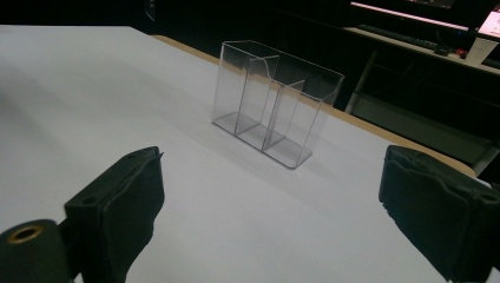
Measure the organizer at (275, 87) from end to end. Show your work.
Actual size ≈ 12.7 cm
Opposite edges: (217, 84), (322, 123)
Apparent size = √((322 - 217)² + (123 - 84)²) = 112 px
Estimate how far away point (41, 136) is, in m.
0.238
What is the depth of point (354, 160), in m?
0.329
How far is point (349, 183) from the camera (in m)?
0.284
